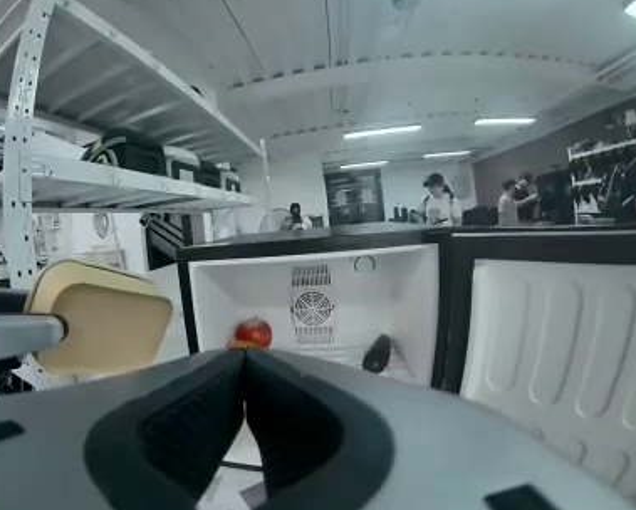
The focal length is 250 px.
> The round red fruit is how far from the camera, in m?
0.5
